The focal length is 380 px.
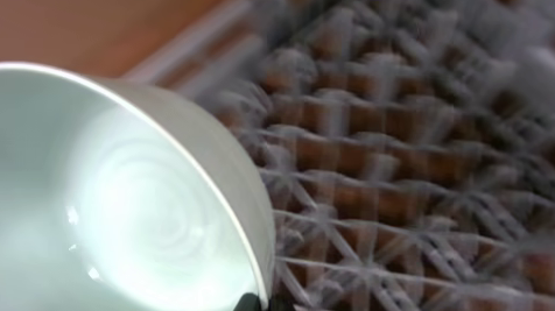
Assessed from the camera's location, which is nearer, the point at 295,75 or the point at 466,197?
the point at 466,197

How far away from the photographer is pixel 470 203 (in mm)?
313

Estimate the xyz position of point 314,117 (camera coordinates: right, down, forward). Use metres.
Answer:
(0.034, -0.035, 0.355)

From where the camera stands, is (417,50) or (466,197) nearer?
(466,197)

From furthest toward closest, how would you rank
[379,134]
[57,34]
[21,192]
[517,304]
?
[57,34]
[379,134]
[517,304]
[21,192]

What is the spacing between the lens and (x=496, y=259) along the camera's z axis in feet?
0.971

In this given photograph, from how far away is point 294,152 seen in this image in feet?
1.141

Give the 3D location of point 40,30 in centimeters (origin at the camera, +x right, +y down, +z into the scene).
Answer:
(-23.1, -12.1, 36.2)

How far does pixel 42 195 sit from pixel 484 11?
346 mm

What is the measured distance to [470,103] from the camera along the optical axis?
1.114 ft

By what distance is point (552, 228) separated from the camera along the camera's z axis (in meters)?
0.297

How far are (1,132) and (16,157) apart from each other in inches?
0.48

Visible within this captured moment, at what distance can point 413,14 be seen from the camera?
1.183 ft

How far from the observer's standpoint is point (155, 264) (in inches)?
5.91

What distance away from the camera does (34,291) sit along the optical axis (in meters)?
0.137

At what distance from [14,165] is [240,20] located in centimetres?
21.6

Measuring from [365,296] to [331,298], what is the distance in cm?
2.7

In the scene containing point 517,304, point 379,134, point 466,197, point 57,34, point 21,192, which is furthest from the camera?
point 57,34

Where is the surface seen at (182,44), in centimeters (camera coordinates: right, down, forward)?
(-7.3, -8.5, 29.2)

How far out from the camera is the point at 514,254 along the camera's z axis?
295 millimetres

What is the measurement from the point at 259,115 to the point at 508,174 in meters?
0.219

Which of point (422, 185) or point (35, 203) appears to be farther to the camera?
point (422, 185)

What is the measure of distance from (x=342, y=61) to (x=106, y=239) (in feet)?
0.919
